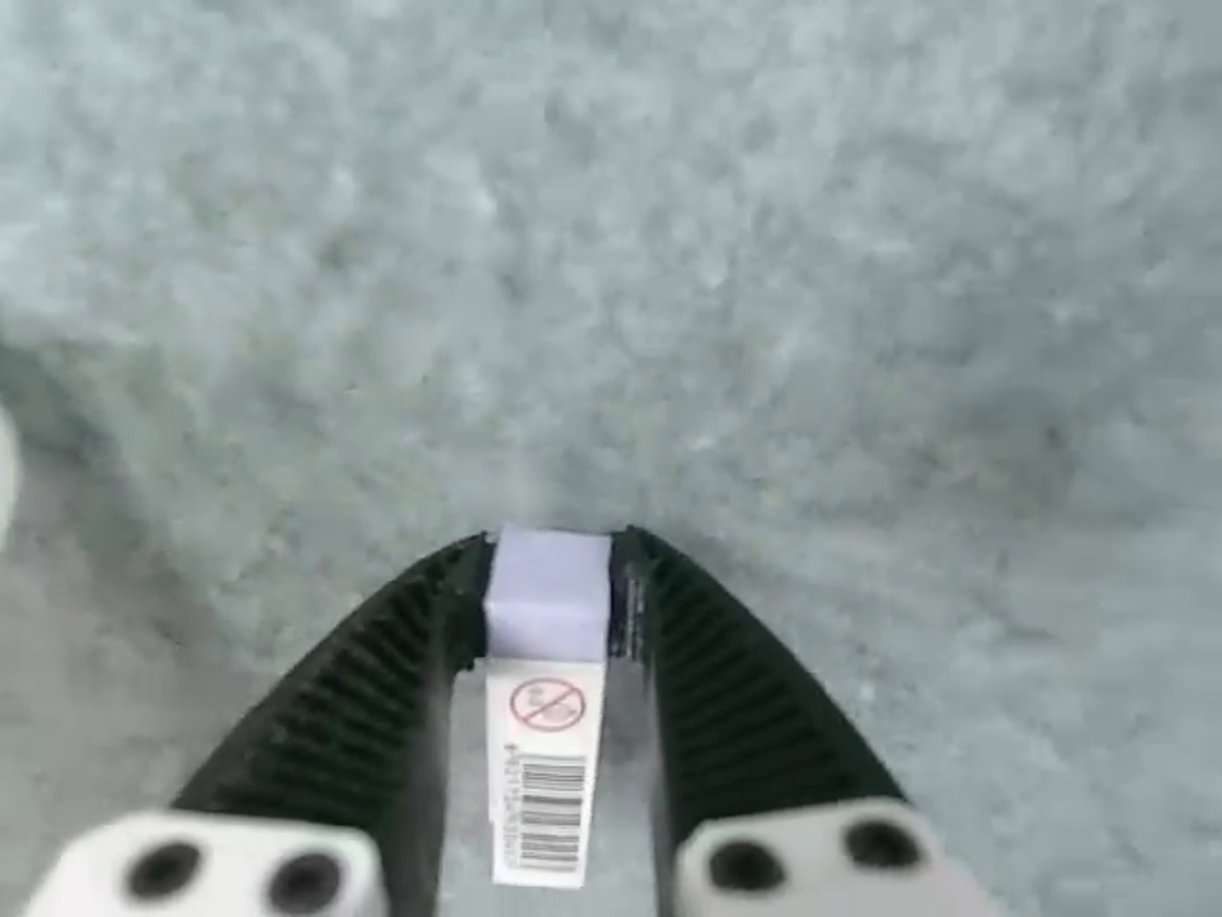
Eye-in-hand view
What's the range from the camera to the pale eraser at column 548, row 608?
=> 12 centimetres.
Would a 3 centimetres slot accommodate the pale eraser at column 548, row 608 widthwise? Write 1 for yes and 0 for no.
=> 1
